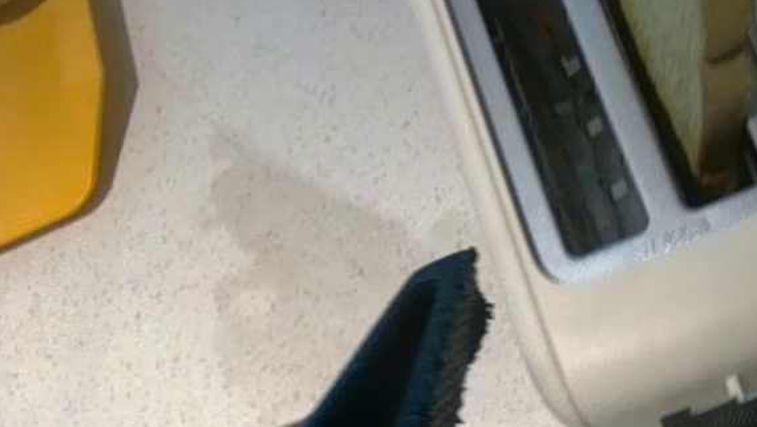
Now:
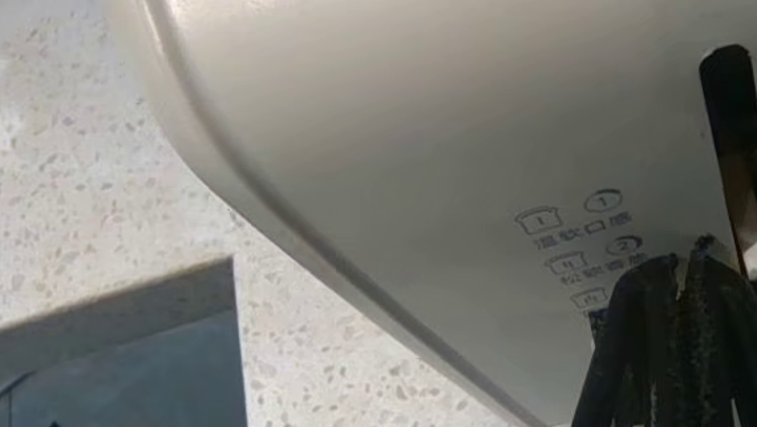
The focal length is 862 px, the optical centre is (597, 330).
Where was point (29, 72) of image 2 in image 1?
[273, 260]
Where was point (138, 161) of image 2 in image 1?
[360, 315]
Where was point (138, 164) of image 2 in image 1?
[360, 317]
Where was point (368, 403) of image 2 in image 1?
out of view
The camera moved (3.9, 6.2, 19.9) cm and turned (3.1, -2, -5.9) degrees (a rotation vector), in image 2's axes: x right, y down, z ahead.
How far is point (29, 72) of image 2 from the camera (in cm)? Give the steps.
Same point in image 1: (273, 260)
Lens distortion: small
Without the rotation = (273, 260) rotated by (-3.1, 2, 5.9) degrees = (314, 276)
Shift in x = 314 − 29 = 285 px
Pixels from centre = 314 − 597 = -283 px
Depth = (focal length × move right − pixels from centre × move ahead) / shift = (862 × 3.9 − (-283) × 19.9) / 285 = (3361.8 − (-5631.7)) / 285 = 8993.5 / 285 = 31.6 cm
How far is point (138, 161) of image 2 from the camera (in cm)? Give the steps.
Same point in image 1: (360, 315)
Lens distortion: small
Without the rotation = (360, 315) rotated by (-3.1, 2, 5.9) degrees = (392, 339)
Shift in x = 392 − 138 = 254 px
Pixels from centre = 392 − 597 = -205 px
Depth = (focal length × move right − pixels from centre × move ahead) / shift = (862 × 3.9 − (-205) × 19.9) / 254 = (3361.8 − (-4079.5)) / 254 = 7441.3 / 254 = 29.3 cm
